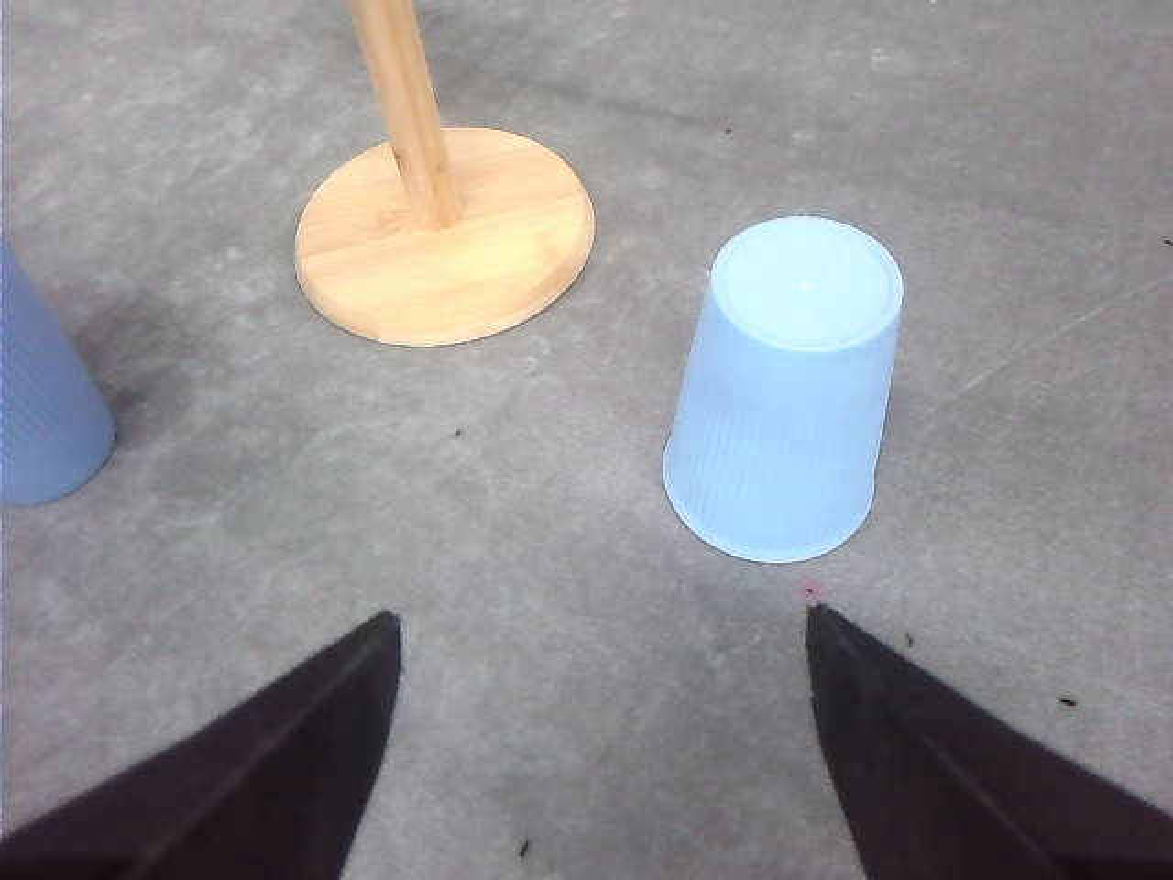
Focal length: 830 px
How big is the matte blue ribbed cup at column 772, row 450 along its longest side? 12.5 cm
I need the width of the matte blue ribbed cup at column 772, row 450. 6.6 cm
